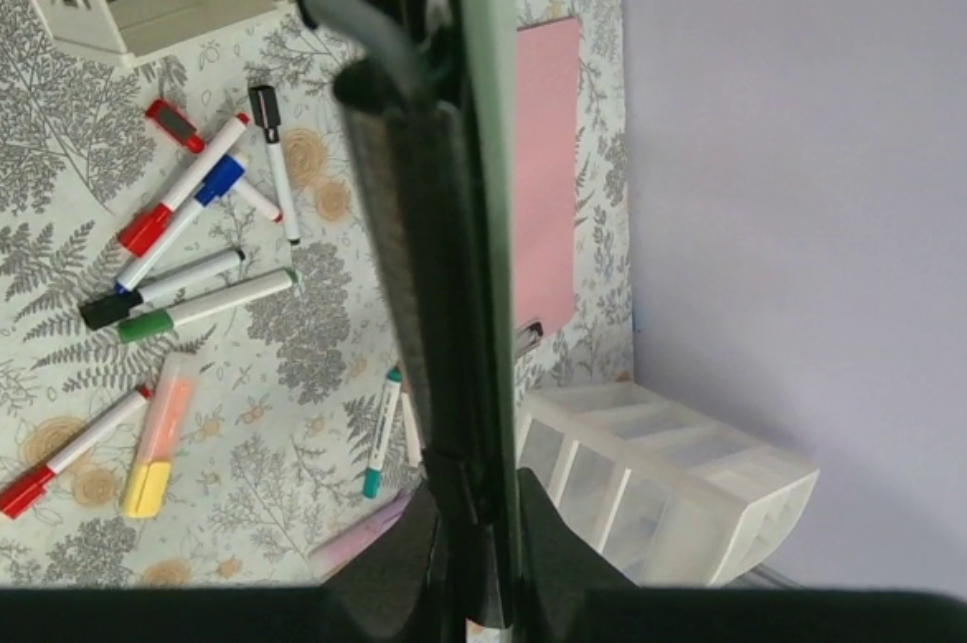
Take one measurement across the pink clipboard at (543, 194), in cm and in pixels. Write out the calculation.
Actual span ≈ 28.8 cm
Edge pixels: (541, 323), (548, 23)
Span in the image = √((548 − 541)² + (323 − 23)²) = 300 px
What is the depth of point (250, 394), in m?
0.521
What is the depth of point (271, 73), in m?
0.441
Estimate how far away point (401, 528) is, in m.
0.102
